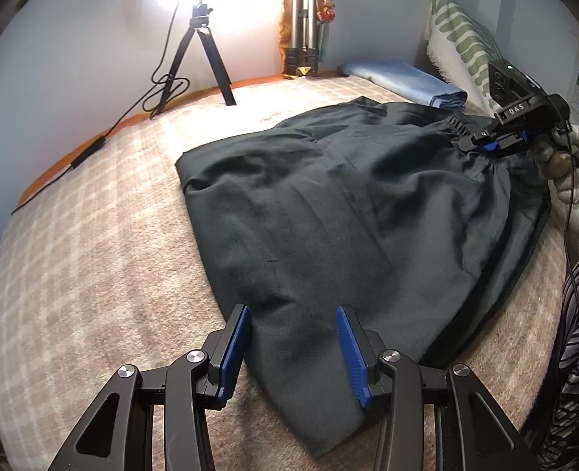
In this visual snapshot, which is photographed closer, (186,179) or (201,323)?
(201,323)

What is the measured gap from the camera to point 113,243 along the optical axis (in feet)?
0.54

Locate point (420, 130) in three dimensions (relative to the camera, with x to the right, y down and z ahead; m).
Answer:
(0.140, -0.115, 0.218)

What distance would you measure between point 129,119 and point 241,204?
0.37m

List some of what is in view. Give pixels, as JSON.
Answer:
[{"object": "beige checked bedcover", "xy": [82, 261]}, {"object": "small tripod", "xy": [208, 45]}, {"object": "green-striped cloth", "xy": [464, 37]}]

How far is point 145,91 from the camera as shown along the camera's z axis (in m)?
0.33

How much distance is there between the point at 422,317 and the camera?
0.370ft

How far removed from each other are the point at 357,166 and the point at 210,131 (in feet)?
0.63

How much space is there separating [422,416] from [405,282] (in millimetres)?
97

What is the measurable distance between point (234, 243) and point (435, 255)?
0.13 metres

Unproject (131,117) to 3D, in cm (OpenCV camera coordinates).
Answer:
(-29.5, -22.3, 34.2)

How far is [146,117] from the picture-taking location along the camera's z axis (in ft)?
1.07

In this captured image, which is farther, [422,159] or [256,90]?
[256,90]

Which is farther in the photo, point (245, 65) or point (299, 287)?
point (245, 65)

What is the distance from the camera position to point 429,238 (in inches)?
5.85

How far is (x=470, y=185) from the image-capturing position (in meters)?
0.18

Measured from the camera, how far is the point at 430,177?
0.18m

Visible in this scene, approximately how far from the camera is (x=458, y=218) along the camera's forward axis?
0.16 metres
